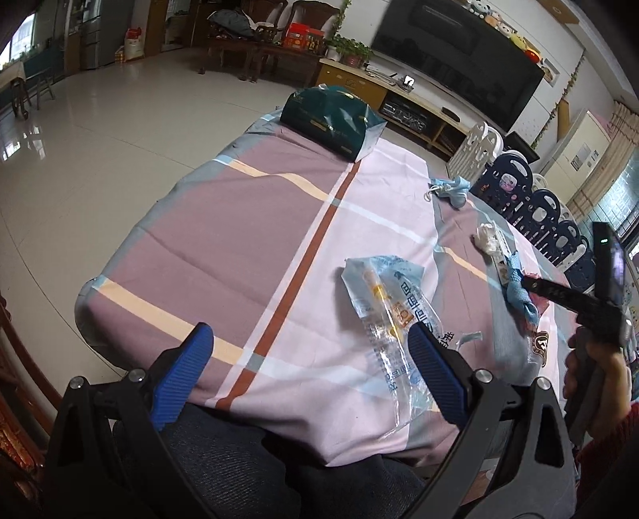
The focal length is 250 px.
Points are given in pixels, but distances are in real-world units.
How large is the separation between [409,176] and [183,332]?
16.51 inches

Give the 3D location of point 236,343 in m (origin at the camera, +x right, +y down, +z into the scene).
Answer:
(-0.053, 0.064, 0.167)

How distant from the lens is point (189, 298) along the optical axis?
0.573 feet

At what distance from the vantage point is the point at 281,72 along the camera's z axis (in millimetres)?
2127

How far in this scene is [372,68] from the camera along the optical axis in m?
1.806

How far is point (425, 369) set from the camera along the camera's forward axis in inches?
3.46

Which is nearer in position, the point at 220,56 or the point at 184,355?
the point at 184,355

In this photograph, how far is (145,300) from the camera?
160 millimetres

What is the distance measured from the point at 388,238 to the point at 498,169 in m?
1.460

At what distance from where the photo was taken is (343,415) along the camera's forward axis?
0.147 m

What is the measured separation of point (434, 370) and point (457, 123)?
2477 mm

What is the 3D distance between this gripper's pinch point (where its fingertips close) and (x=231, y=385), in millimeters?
77

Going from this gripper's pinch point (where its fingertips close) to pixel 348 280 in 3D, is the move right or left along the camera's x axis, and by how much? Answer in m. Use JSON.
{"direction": "right", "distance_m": 0.034}

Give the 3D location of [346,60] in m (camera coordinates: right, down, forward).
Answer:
(0.343, -1.803, 1.697)

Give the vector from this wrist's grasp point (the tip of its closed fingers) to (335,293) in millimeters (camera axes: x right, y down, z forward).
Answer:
(24, -2, 88)

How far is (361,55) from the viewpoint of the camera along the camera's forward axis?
162.7 centimetres

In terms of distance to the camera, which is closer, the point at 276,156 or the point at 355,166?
the point at 276,156

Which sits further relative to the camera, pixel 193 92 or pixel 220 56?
pixel 220 56

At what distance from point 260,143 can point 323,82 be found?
81.37 inches

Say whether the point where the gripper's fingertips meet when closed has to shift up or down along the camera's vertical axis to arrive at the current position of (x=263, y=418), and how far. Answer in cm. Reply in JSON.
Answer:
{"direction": "down", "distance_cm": 7.2}

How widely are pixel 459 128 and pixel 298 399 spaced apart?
2423 mm

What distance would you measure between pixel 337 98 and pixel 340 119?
4.1cm

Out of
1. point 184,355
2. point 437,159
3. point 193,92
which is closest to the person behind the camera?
point 184,355

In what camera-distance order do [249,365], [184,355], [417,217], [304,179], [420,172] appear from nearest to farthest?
[184,355], [249,365], [304,179], [417,217], [420,172]

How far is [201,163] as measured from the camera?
104.2cm

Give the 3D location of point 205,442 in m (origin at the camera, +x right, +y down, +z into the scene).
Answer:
(-0.054, 0.097, 0.092)

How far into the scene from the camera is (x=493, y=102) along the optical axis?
62.65 inches
